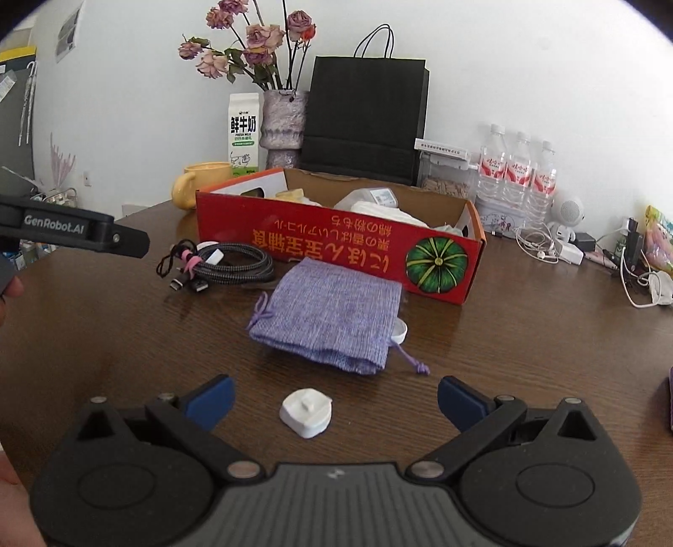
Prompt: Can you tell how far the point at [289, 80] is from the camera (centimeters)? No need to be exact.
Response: around 56cm

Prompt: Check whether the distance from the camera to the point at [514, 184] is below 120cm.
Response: yes

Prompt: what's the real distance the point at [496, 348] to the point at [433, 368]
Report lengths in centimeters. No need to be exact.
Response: around 7cm

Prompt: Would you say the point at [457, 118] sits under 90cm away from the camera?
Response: yes

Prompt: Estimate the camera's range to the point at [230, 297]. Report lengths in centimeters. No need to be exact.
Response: around 28cm

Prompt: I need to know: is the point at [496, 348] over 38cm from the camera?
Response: no

